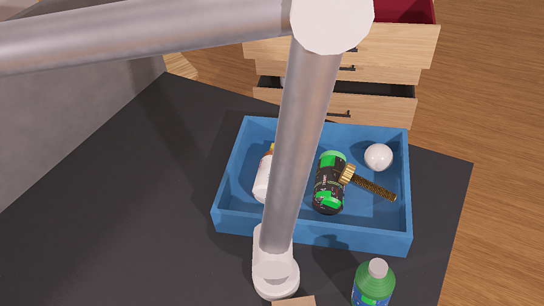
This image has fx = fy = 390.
depth of the ball at (378,157)
A) 42.4 centimetres B) 186.9 centimetres C) 89.0 centimetres D) 392.6 centimetres
Answer: C
Estimate depth: the jar at (329,184).
A) 83.4 centimetres B) 133.4 centimetres
Answer: A
What is the depth value of the bolt at (364,183)?
A) 82.1 centimetres B) 125.4 centimetres C) 35.2 centimetres D) 53.7 centimetres
Answer: A
I'd like the distance from the camera to point (346,114).
A) 145.7 centimetres B) 317.2 centimetres
Answer: A
Point (387,242) vs the bottle at (373,283): is the first one farther from the camera?
A) Yes B) No
Answer: A
